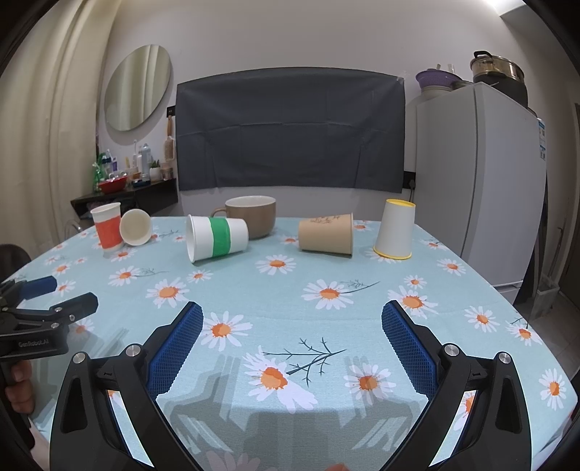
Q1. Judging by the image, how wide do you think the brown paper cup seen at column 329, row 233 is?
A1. about 0.056 m

